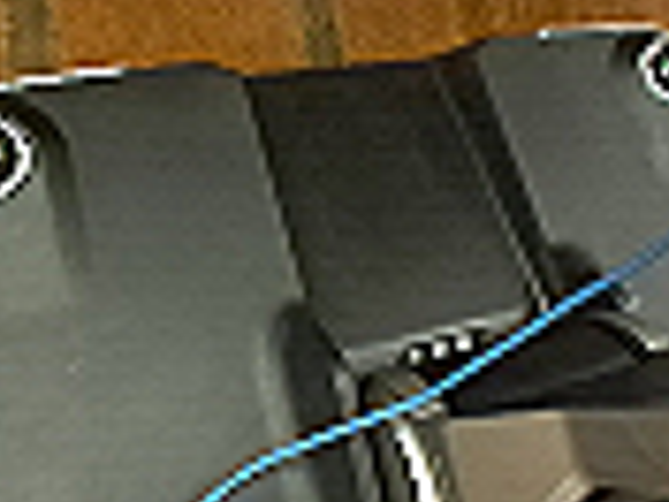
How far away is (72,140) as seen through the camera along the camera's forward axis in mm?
444

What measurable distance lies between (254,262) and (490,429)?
0.20 meters

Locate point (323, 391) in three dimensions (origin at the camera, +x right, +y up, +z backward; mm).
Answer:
(-7, -89, -433)

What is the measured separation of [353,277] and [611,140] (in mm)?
247

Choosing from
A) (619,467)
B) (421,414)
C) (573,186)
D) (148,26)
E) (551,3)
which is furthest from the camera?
(551,3)

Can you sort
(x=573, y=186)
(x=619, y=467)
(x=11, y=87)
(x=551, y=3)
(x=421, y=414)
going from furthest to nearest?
(x=551, y=3) > (x=573, y=186) > (x=11, y=87) > (x=421, y=414) > (x=619, y=467)

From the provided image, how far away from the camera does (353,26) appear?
2.782ft

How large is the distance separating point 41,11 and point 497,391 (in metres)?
0.64

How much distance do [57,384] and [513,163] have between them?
1.167 ft

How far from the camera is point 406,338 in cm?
48.6

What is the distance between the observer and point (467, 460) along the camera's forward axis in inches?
13.29

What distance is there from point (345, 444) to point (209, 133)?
0.733 feet

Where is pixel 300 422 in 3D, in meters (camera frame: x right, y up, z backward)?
(-0.021, -0.105, -0.424)

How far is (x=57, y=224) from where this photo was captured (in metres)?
0.43

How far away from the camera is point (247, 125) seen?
0.47 metres

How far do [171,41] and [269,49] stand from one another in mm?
112

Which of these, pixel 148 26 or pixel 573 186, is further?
pixel 148 26

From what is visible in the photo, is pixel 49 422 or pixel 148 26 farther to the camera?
pixel 148 26

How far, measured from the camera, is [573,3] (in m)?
0.96

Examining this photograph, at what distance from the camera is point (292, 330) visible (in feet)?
1.45

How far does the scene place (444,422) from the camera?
1.164 feet

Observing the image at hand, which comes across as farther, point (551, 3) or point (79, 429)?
point (551, 3)

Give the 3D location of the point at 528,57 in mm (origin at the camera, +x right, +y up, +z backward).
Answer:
(159, 159, -565)
